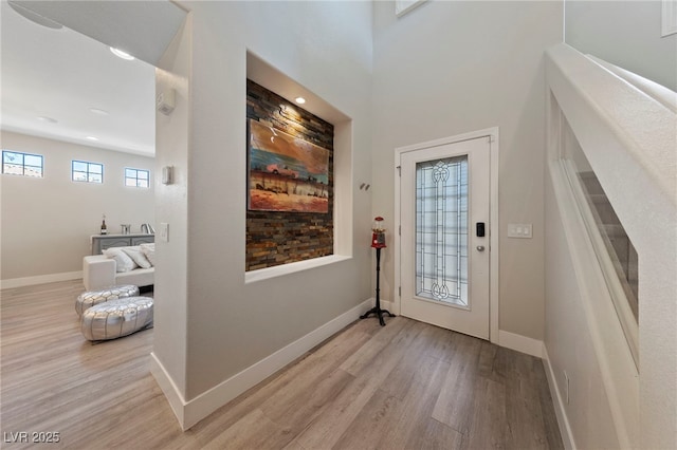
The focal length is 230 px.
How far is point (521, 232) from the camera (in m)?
2.23
